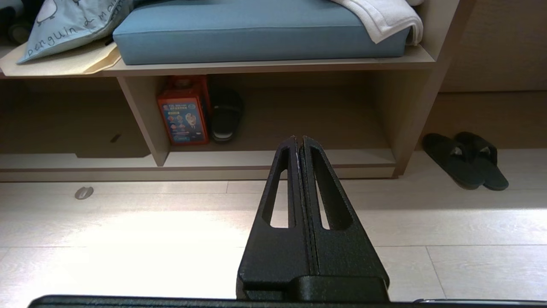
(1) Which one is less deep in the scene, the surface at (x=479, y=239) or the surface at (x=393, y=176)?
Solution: The surface at (x=479, y=239)
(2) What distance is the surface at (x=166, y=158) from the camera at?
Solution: 0.961 m
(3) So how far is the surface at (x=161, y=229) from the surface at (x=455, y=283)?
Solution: 0.826 m
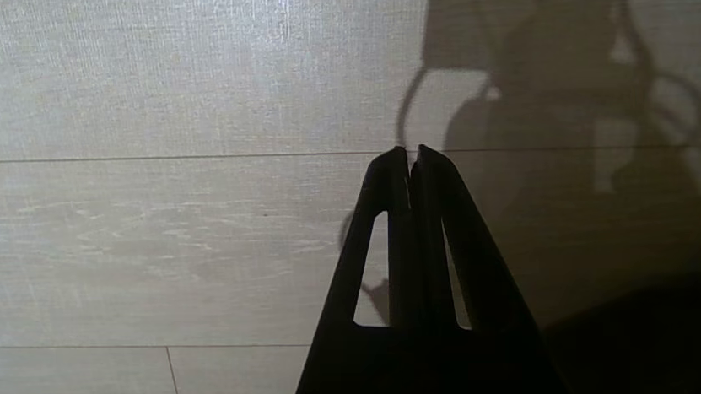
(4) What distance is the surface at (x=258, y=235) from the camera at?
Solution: 0.483 m
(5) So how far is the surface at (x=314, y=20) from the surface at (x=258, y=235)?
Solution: 0.189 m
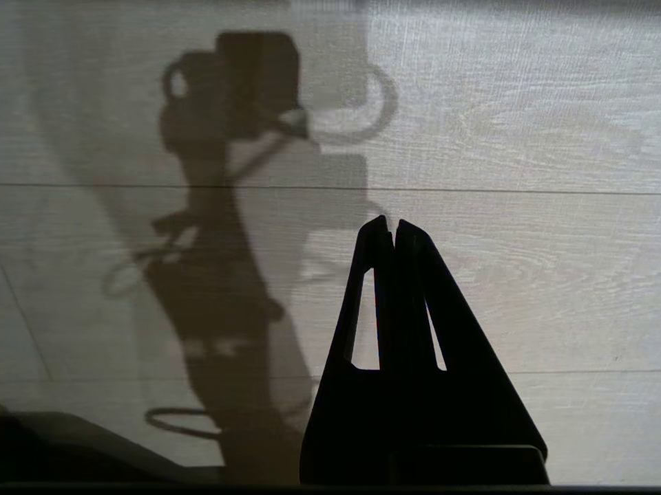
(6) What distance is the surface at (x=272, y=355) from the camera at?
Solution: 0.407 m
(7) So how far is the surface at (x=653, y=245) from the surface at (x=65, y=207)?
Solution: 0.455 m
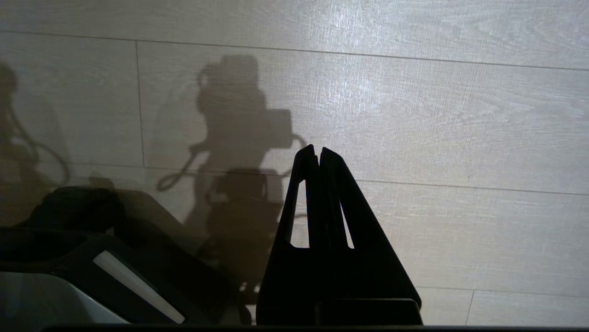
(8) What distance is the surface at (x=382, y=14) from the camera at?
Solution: 0.425 m
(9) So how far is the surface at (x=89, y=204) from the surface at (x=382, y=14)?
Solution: 0.495 m
